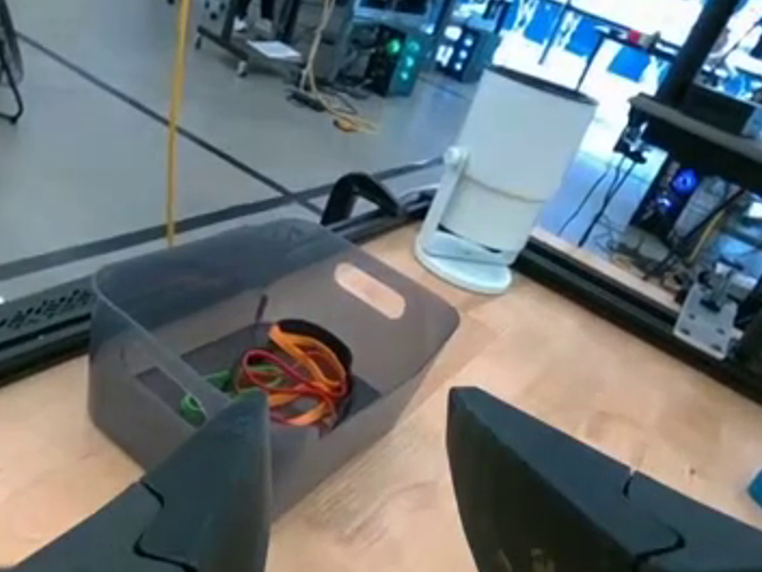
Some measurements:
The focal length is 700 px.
(1) Do you need to move left to be aligned with the dark grey bin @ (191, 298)? Format: JSON
Solution: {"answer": true}
(2) What's the along-axis gap between the gripper tips and the dark grey bin? In centimetres, please. Format: JSON
Solution: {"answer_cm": 30.3}
